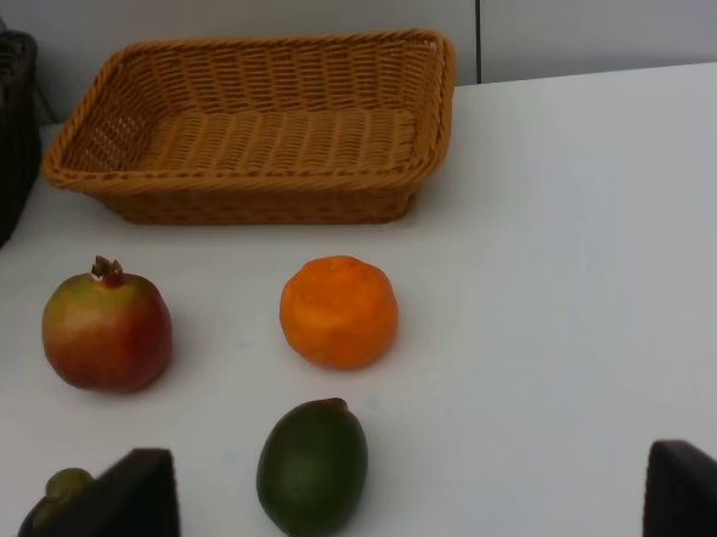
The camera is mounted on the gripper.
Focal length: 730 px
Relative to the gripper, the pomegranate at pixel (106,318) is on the left.
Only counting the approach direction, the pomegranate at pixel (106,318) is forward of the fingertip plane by 28.8 centimetres.
